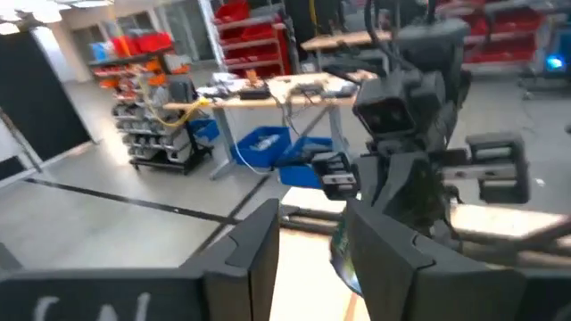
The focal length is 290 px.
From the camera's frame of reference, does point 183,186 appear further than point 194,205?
Yes

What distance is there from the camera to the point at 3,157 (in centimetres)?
372.0

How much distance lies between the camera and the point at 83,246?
2.33m

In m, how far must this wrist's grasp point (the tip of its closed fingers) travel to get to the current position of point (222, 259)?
0.05

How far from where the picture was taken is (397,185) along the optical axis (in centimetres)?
22.6

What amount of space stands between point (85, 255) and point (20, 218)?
1.38 meters

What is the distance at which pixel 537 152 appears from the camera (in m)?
2.36

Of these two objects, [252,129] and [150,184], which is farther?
[252,129]

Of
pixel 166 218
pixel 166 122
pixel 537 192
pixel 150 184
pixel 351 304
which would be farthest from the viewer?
pixel 150 184

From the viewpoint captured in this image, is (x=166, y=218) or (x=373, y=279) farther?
(x=166, y=218)

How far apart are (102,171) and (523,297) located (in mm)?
4300

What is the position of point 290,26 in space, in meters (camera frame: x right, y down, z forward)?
(0.043, -2.311, 4.853)

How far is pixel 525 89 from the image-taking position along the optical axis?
11.414 ft

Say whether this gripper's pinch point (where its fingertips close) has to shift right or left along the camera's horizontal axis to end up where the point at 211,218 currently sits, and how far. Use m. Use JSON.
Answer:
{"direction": "left", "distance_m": 0.643}

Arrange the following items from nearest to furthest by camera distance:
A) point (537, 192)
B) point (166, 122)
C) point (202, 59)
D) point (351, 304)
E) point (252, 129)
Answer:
1. point (351, 304)
2. point (537, 192)
3. point (166, 122)
4. point (252, 129)
5. point (202, 59)

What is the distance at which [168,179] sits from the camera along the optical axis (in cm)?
311.9

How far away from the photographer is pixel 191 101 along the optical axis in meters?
2.59

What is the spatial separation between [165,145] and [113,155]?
5.315 feet

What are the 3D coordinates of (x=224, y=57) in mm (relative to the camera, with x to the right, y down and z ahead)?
(-1116, -1860, 5067)

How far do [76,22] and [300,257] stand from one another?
5.96m

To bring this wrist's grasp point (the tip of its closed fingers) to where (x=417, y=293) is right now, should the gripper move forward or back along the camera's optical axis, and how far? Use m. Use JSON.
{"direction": "back", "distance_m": 0.051}

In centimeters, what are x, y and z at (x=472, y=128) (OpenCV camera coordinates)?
(186.6, -34.7, 289.5)

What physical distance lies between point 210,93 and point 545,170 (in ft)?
9.01

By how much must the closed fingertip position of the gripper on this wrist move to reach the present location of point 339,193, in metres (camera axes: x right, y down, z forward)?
(0.048, 0.016, 0.217)

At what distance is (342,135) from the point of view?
2.42 m

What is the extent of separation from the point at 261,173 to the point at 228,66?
2.97 metres

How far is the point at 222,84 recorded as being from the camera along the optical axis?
2.77m
